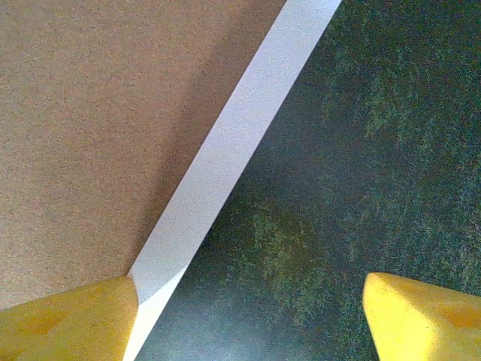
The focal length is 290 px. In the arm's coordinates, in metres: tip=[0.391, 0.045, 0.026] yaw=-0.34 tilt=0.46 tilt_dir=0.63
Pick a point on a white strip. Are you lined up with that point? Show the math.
White strip: pixel (189, 214)
Where the gripper would land: (240, 276)
Error right in the image ≈ -0.018 m
Error up in the image ≈ 0.023 m
Image right, in the arm's axes = (cos(yaw), sin(yaw)) = (cos(-0.34), sin(-0.34)) = (0.943, -0.333)
Image up, in the arm's axes = (-sin(yaw), cos(yaw)) = (0.333, 0.943)
Move = error right × image right + error up × image up = -0.018 × (0.943, -0.333) + 0.023 × (0.333, 0.943) = (-0.009, 0.028) m
Target = tip + move = (0.391, 0.045) + (-0.009, 0.028) = (0.382, 0.073) m
Length of the move = √((-0.009)² + 0.028²) = 0.029 m
Lined up (within 0.02 m)? 0.029 ≥ 0.02, so no
